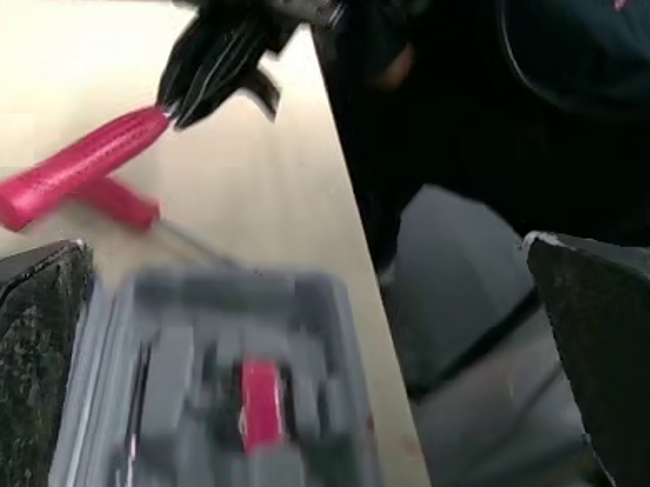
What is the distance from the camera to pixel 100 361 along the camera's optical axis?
0.29 m

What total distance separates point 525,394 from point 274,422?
209mm

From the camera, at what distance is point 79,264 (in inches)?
3.67

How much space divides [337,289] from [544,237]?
24.3cm

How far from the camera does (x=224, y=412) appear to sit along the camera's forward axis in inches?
11.34

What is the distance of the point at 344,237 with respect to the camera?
0.41 metres

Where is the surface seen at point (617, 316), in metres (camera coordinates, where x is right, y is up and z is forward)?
(0.036, -0.009, 0.086)

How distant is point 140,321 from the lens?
1.062 feet

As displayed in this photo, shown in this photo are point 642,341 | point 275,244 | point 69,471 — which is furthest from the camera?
point 275,244

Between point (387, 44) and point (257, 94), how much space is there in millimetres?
596

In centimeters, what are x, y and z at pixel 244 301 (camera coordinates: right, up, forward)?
(-4.3, -3.0, 34.9)

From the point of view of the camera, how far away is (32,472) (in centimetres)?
7.6

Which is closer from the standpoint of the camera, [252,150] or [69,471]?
[69,471]

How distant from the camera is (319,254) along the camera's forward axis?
40.0 centimetres

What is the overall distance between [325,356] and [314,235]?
10.8 centimetres

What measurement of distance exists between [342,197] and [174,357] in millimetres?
186

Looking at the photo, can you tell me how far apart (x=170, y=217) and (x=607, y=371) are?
0.35 meters

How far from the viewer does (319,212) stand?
0.43 meters

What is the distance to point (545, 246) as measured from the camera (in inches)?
4.14

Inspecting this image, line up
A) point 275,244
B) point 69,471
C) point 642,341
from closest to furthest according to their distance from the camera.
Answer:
1. point 642,341
2. point 69,471
3. point 275,244

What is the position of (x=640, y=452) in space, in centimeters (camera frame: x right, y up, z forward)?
(3.6, -2.4, 8.3)

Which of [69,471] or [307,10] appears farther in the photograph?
[307,10]

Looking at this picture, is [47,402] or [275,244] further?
[275,244]
